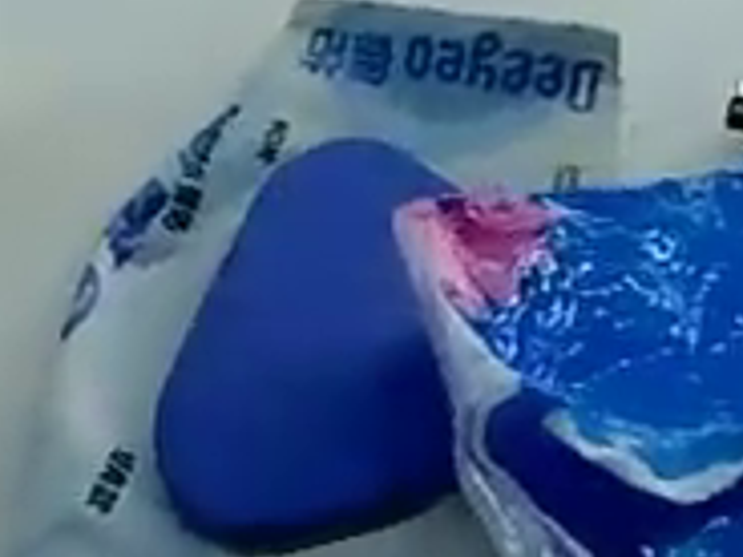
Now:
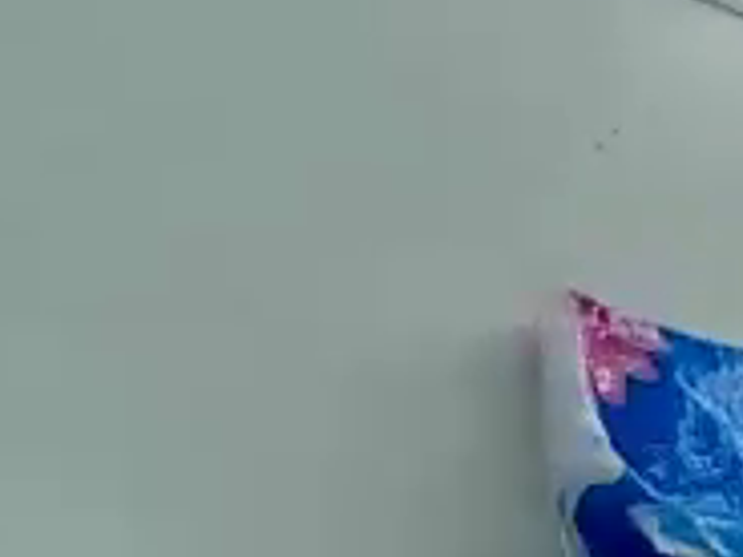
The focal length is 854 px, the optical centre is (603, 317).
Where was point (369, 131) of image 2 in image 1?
out of view
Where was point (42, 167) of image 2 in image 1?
out of view
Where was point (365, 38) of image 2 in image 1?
out of view
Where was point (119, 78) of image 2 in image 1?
out of view
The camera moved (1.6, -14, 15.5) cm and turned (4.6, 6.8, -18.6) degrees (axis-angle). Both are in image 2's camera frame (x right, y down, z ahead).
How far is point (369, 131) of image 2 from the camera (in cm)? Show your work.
Same point in image 1: out of view, so can't triangulate
Estimated depth ≈ 20.2 cm
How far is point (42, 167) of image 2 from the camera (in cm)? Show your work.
Same point in image 1: out of view, so can't triangulate
Estimated depth ≈ 15.0 cm
